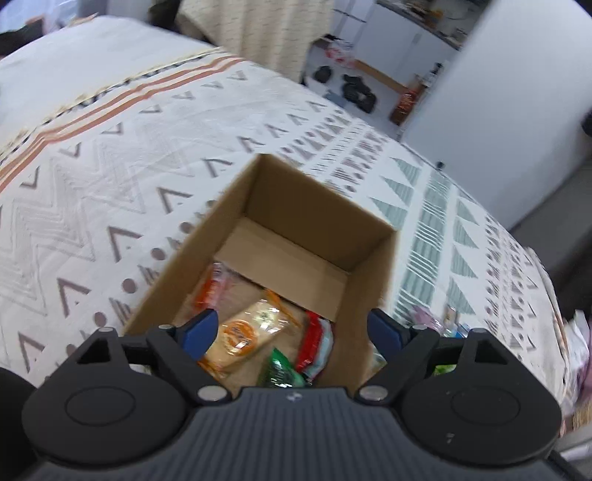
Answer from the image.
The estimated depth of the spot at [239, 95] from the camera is 489 millimeters.
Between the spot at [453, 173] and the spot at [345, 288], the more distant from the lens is the spot at [453, 173].
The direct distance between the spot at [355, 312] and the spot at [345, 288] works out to 62 millimeters.
